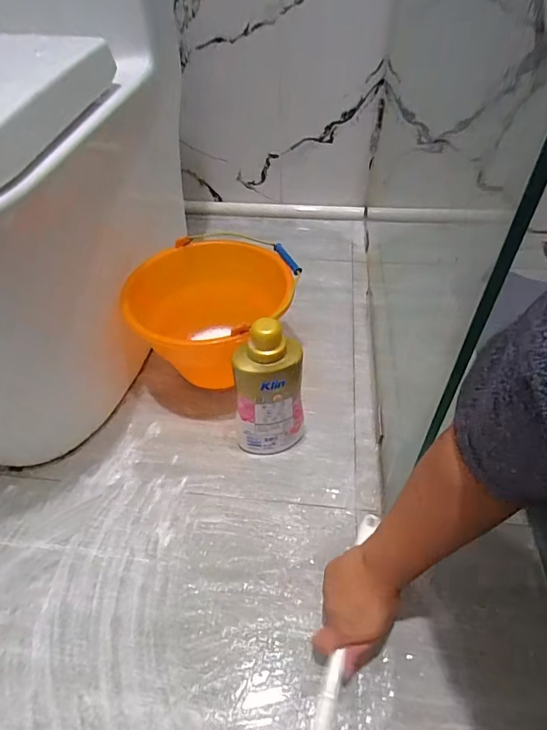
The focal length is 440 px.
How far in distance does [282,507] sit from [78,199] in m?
0.839

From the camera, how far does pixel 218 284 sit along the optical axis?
2.510 feet

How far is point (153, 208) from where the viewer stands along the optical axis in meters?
1.042

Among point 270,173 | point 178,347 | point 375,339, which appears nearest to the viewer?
point 178,347

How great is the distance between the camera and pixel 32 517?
0.607m

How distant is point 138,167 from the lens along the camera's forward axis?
3.191ft

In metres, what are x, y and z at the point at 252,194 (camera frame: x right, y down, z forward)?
(-0.054, -0.445, 1.151)

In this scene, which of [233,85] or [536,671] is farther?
[233,85]

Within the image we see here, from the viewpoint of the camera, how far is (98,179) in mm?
985

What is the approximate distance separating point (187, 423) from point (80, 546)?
0.227 meters

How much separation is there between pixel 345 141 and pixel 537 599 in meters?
0.955

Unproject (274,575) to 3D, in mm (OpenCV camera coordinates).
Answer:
(1, 262, 548)

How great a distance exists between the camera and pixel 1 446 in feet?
2.075

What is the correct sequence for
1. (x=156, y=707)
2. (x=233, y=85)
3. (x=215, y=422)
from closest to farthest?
(x=156, y=707), (x=215, y=422), (x=233, y=85)

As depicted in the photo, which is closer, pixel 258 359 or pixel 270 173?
pixel 258 359

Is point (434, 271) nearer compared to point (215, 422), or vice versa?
point (215, 422)

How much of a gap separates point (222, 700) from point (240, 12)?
1117mm

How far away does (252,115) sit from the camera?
1019 millimetres

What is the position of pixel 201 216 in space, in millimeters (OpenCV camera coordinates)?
(-184, -382, 1133)

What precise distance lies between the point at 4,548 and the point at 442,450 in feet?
1.851

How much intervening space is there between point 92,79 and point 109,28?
0.668ft

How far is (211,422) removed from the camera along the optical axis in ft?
2.334

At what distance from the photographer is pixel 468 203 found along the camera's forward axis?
3.532ft
